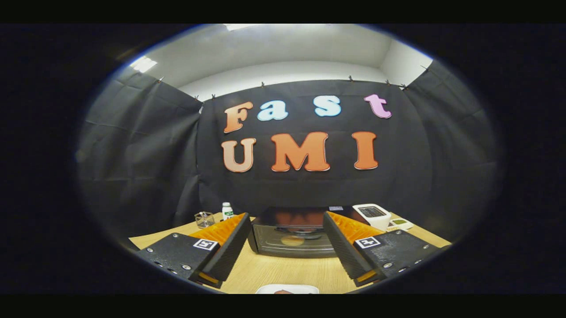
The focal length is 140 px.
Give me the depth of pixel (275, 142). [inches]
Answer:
37.5 in
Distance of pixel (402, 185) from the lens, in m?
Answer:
0.764 m
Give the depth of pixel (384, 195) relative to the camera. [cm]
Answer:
79.5 cm
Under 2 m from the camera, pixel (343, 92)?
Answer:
yes
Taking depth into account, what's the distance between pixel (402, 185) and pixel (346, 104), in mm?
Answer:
759 mm
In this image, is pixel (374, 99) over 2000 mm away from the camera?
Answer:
no
